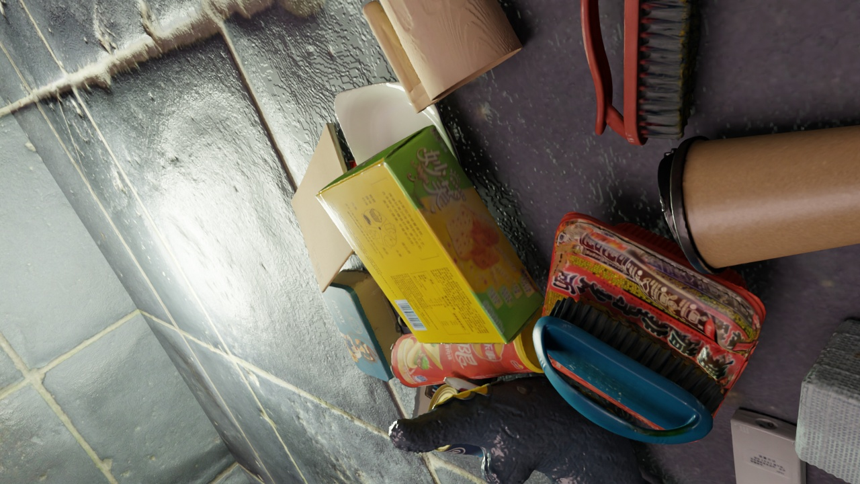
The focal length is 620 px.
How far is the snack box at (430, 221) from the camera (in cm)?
62.4
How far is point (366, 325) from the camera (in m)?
0.886
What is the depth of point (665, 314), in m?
0.474
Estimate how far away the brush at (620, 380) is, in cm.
46.0
